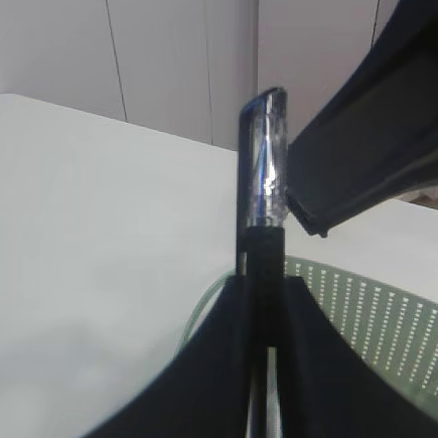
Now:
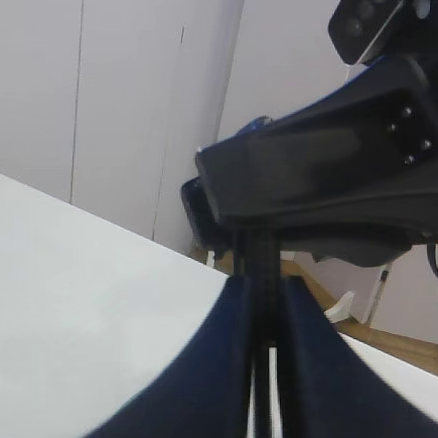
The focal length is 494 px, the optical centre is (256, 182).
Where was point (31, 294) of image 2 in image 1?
[106, 208]
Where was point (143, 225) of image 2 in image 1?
[200, 135]
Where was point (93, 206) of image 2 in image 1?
[148, 124]
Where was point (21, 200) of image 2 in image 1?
[78, 124]
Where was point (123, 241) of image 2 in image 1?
[181, 148]
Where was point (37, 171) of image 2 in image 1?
[88, 96]
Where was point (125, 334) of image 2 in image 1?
[200, 233]
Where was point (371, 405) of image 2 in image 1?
on the gripper
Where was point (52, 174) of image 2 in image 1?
[103, 97]
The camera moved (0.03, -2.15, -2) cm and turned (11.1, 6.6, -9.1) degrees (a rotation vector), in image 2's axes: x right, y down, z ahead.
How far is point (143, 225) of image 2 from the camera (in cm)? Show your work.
Match in image 1: (200, 135)
Lens distortion: small
Without the rotation = (200, 135) rotated by (-11.1, -6.6, 9.1) degrees = (142, 218)
Shift in y = 218 - 225 = -7 px, too small to triangulate
Estimated depth: about 160.1 cm
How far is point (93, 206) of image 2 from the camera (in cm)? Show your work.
Match in image 1: (148, 124)
Lens distortion: small
Without the rotation = (148, 124) rotated by (-11.1, -6.6, 9.1) degrees = (91, 198)
Shift in y = 198 - 206 = -8 px, too small to triangulate
Estimated depth: about 132.6 cm
